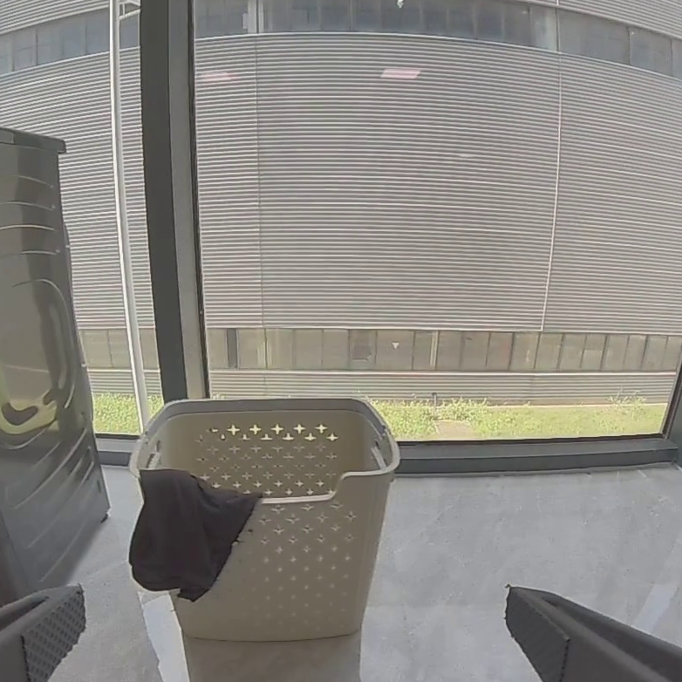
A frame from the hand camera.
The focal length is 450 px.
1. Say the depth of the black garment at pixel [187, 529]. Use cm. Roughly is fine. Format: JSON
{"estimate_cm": 55}
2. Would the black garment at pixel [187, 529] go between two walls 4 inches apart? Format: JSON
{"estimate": false}
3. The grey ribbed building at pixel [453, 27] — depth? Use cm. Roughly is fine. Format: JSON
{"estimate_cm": 84}
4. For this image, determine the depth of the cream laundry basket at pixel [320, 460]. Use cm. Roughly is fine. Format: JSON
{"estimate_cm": 84}
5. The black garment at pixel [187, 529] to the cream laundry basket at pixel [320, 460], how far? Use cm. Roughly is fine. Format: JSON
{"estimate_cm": 35}
